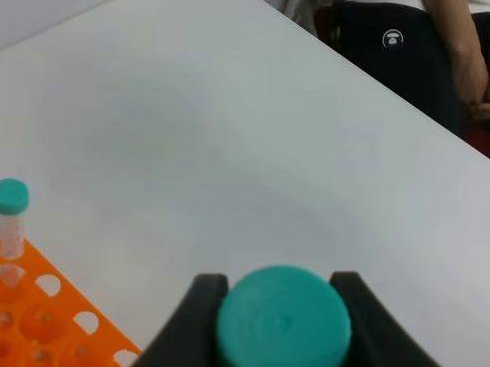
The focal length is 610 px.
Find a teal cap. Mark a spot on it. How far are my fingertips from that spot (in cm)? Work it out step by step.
Where the fingertips would meet: pixel (277, 315), depth ~ 12.4 cm
Teal cap: pixel (282, 320), depth ~ 9.4 cm
Ahead = object depth - fingertip depth = 9.4 - 12.4 = -3.0 cm
Right of the fingertips ~ 0.0 cm
Down from the fingertips ~ -0.6 cm
Straight-line distance = sqrt(ahead**2 + right**2 + down**2) = sqrt((-3.0)**2 + 0.0**2 + (-0.6)**2) = 3.1 cm
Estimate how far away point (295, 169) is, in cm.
54.6
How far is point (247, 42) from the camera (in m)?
0.64
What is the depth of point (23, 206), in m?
0.34
